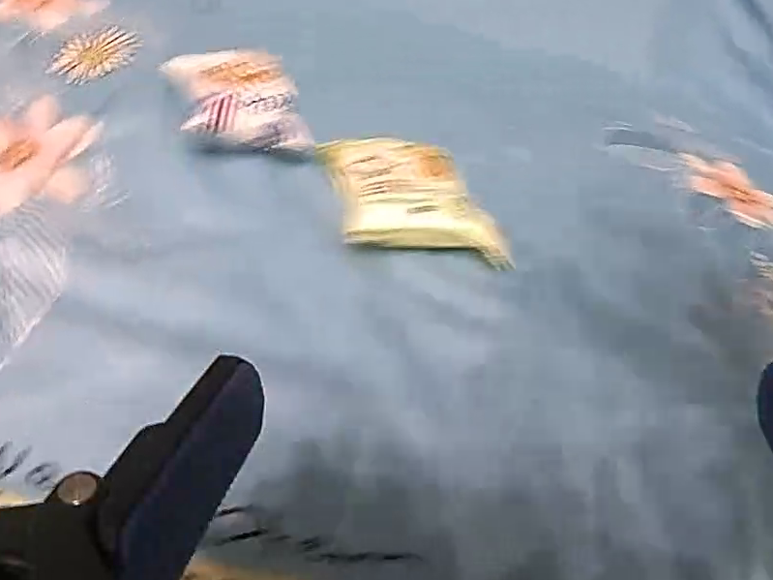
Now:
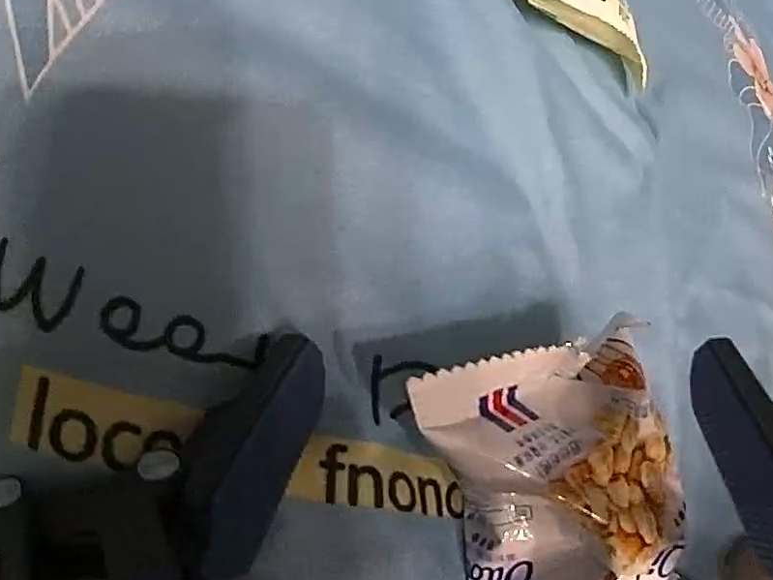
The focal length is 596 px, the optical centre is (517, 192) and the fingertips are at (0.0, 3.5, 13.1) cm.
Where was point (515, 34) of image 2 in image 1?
[346, 270]
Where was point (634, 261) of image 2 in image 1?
[503, 414]
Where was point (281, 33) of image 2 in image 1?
[149, 319]
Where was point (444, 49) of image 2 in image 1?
[277, 302]
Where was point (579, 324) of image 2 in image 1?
[451, 476]
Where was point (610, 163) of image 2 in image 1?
[465, 339]
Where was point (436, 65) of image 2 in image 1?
[269, 314]
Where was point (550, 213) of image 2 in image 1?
[385, 396]
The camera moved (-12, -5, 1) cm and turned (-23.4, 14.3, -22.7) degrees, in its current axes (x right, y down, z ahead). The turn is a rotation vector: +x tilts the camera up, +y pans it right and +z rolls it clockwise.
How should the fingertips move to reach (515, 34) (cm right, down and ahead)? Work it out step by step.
In image 1: (346, 270)
Lens distortion: small
Without the rotation = (346, 270) rotated by (23.4, -14.3, 22.7) degrees = (187, -100)
Parallax in x = 187 - 515 = -328 px
Pixels from centre = 187 - 517 = -330 px
Depth = (focal length · move right - pixels from centre · move ahead) / parallax = (596 · (-12) - (-330) · 1) / (-328) = (-7152 - (-330)) / (-328) = -6822 / (-328) = 20.8 cm
Right of the camera = (x - centre x) · depth / focal length = (515 - 517) · 20.8 / 596 = -0.1 cm
Down from the camera = (y - centre y) · depth / focal length = (34 - 192) · 20.8 / 596 = -5.5 cm
From the fingertips = (right, down, depth) - fingertips = (-0.1, -5.5, 20.8) - (0.0, 3.5, 13.1) = (-0.1, -9.0, 7.7) cm
Is that point where the fingertips would close? no
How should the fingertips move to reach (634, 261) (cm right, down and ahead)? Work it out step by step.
In image 1: (503, 414)
Lens distortion: small
Without the rotation = (503, 414) rotated by (23.4, -14.3, 22.7) degrees = (320, 119)
Parallax in x = 320 - 634 = -314 px
Pixels from centre = 320 - 517 = -197 px
Depth = (focal length · move right - pixels from centre · move ahead) / parallax = (596 · (-12) - (-197) · 1) / (-314) = (-7152 - (-197)) / (-314) = -6955 / (-314) = 22.1 cm
Right of the camera = (x - centre x) · depth / focal length = (634 - 517) · 22.1 / 596 = 4.3 cm
Down from the camera = (y - centre y) · depth / focal length = (261 - 192) · 22.1 / 596 = 2.6 cm
From the fingertips = (right, down, depth) - fingertips = (4.3, 2.6, 22.1) - (0.0, 3.5, 13.1) = (4.3, -0.9, 9.0) cm
Is that point where the fingertips would close? no
